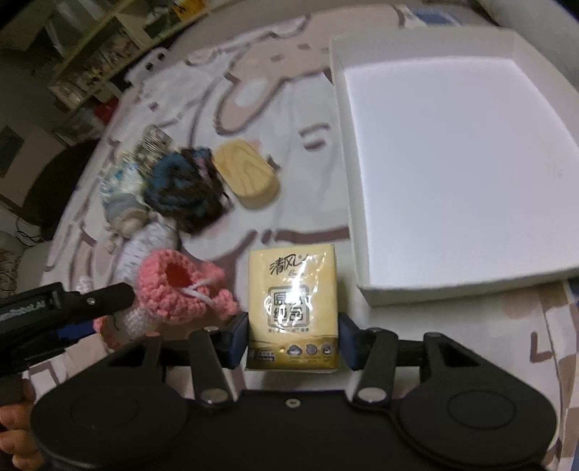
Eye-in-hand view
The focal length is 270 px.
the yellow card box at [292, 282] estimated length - 0.060 m
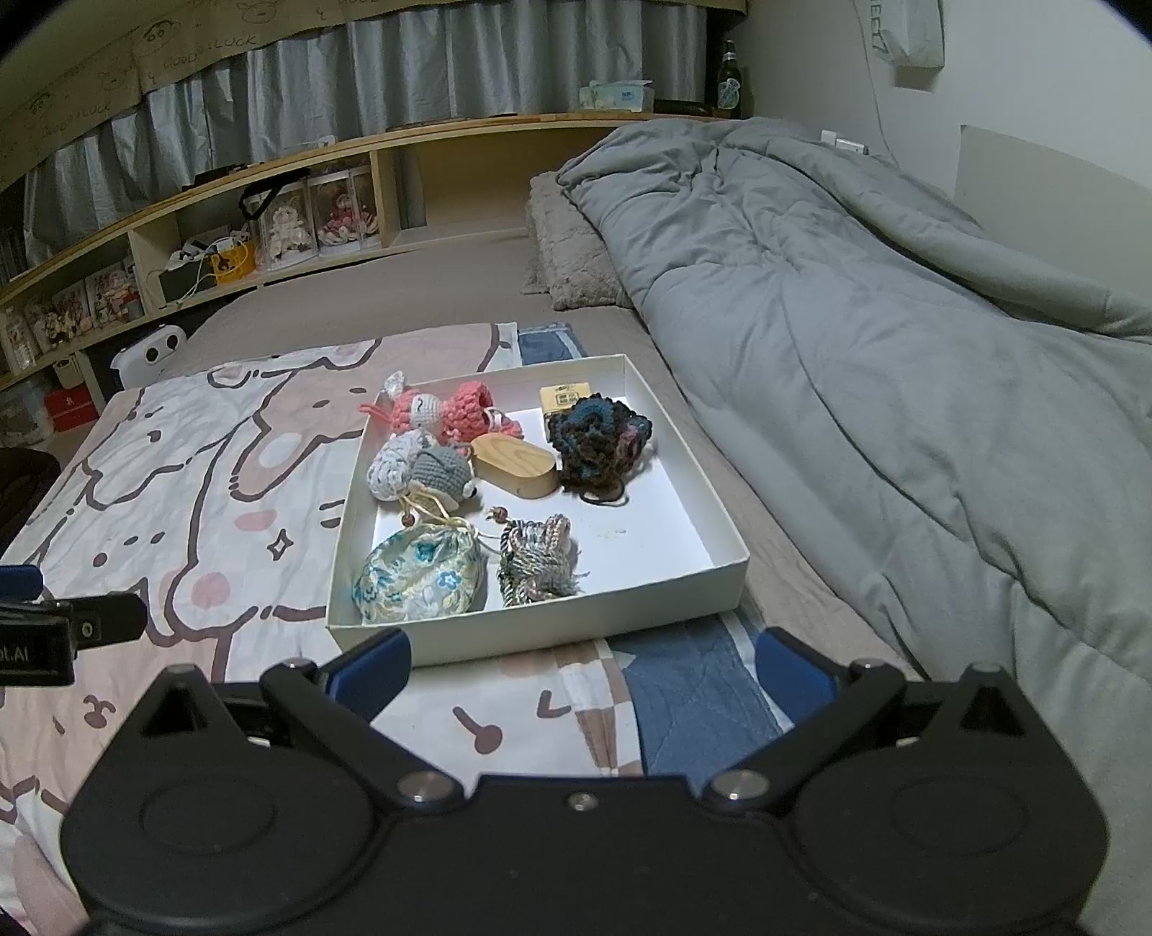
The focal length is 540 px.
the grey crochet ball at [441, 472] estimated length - 0.056 m
